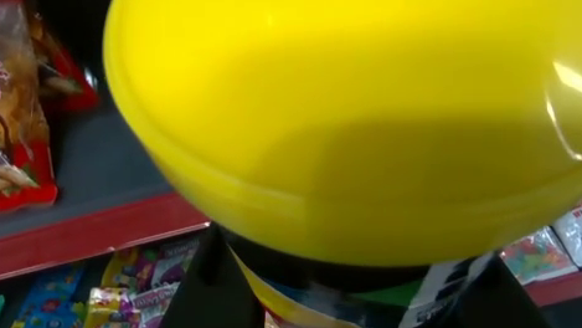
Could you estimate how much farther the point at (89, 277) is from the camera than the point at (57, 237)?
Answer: 0.440m.
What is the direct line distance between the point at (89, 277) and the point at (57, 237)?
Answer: Around 0.506m.
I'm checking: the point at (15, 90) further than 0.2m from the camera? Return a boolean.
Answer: True
